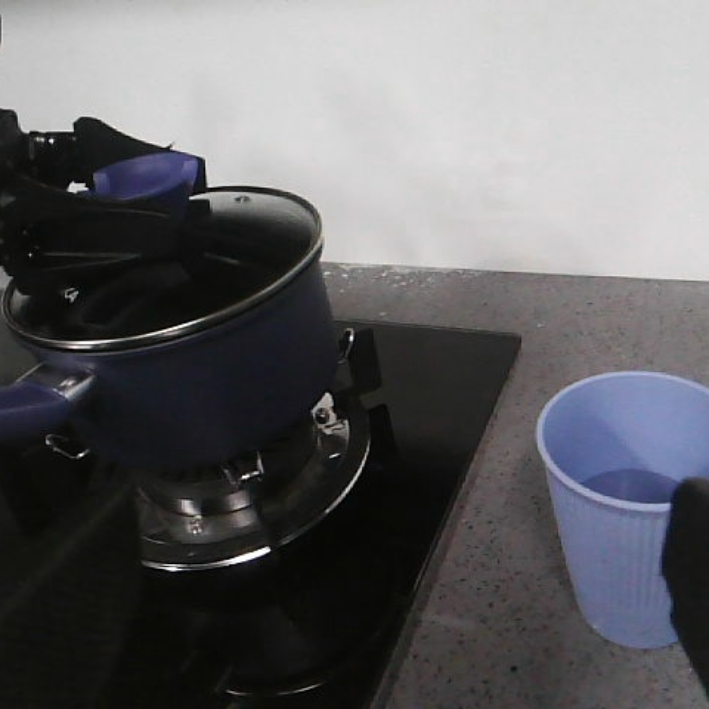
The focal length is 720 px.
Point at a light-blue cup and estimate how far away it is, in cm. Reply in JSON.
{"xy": [628, 516], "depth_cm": 26.1}
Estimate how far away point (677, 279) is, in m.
0.57
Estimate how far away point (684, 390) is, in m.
0.32
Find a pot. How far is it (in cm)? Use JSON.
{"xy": [198, 383], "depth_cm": 31.8}
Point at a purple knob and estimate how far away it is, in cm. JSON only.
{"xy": [146, 177], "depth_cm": 35.3}
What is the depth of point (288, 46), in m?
0.58
